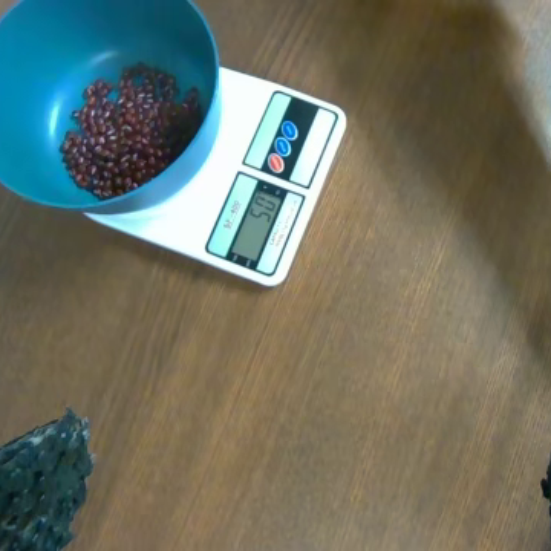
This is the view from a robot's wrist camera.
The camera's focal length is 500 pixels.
Aiming the tool tip at the bowl located at (61, 43) without moving forward requires 195mm to the left and 67mm up.
The lateral move that lines the hand up with the white scale located at (231, 221) is 72mm to the left.
In the pointing direction, the distance still to close between the jaws and the bowl located at (61, 43) is 329mm.
Along where the gripper points, the separation between its tips and the white scale located at (231, 221) is 284mm.
